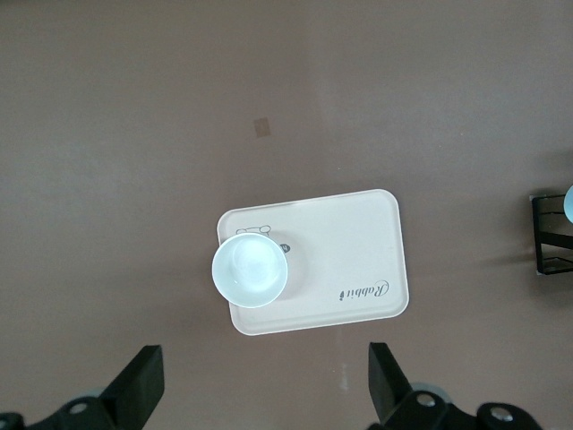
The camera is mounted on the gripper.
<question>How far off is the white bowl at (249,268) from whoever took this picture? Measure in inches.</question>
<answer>Approximately 22.8 in.</answer>
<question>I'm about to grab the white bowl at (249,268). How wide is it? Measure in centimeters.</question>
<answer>Approximately 11.7 cm.</answer>
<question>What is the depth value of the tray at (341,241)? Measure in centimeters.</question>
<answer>Approximately 58.5 cm.</answer>
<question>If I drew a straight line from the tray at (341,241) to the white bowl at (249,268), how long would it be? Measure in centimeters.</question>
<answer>Approximately 16.1 cm.</answer>
